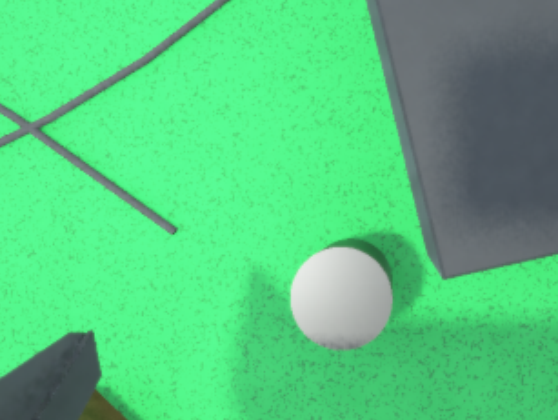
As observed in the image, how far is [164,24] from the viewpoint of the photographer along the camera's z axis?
0.728 feet

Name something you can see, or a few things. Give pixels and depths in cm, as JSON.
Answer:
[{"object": "cylinder", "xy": [342, 295], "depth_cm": 17.2}]

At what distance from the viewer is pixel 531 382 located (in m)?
0.201

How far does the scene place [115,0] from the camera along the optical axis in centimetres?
22.5

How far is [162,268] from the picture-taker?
223mm

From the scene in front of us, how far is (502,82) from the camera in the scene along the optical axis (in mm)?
134

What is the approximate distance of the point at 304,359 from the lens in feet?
0.704

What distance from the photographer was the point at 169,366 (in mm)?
223

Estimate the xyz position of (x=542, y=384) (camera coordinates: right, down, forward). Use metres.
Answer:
(0.086, 0.057, 0.200)

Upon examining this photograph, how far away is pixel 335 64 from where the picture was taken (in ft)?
0.692

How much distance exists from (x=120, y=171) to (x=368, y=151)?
0.087 meters

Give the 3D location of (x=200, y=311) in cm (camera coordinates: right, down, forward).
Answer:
(-2.6, 3.5, 22.1)
